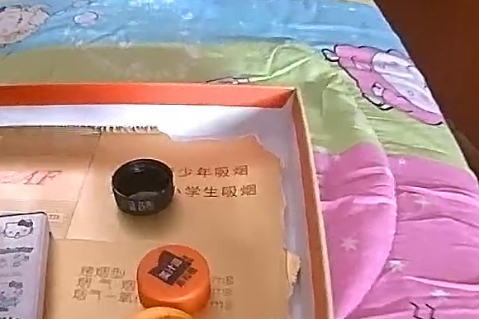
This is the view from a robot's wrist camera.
Quick one: the orange cap near (174, 271) narrower than 0.041 m?
=> yes
With the gripper camera view in mind, would the black cap near (142, 182) be narrower than 0.07 m?
=> yes
Compared to the black cap near (142, 182), is the orange cap near (174, 271) down or up on screen?
=> down
